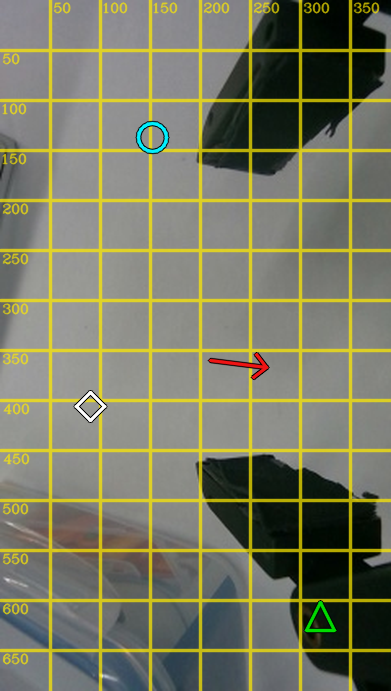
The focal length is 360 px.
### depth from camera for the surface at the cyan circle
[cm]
Close to 16.0 cm.

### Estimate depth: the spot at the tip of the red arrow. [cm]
About 14.0 cm.

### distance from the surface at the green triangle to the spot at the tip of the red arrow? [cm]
About 9.0 cm.

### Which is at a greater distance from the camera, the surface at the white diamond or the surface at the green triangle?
The surface at the white diamond is further.

